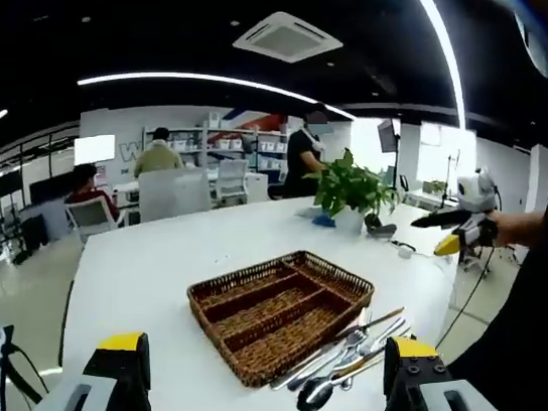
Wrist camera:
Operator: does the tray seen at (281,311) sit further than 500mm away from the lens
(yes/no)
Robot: No
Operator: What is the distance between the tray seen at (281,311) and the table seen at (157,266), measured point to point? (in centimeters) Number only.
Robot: 42.8
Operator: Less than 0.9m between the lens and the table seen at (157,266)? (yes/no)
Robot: Yes
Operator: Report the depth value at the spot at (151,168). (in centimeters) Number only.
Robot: 211.8
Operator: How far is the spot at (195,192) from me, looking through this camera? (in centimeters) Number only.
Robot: 127.3
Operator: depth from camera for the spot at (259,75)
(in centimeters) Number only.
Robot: 385.6
